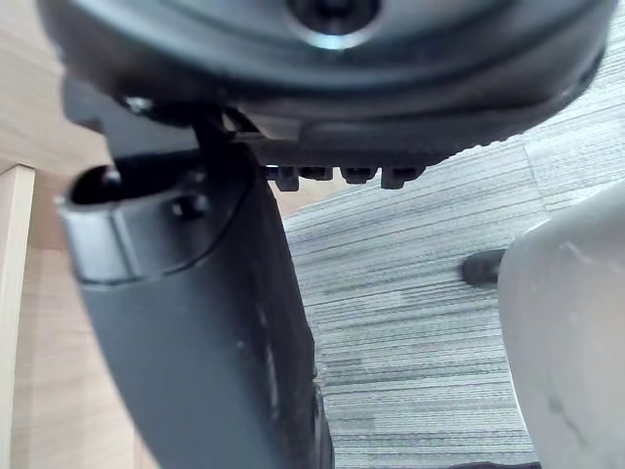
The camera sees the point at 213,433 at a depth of 62 mm.
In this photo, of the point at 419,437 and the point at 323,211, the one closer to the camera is the point at 419,437.
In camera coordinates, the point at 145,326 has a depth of 50 mm.
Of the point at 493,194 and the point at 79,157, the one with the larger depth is the point at 493,194.
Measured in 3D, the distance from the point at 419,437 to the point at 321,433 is 525 mm.
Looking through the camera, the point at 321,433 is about 96 mm away.
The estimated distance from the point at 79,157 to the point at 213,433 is 379 mm.
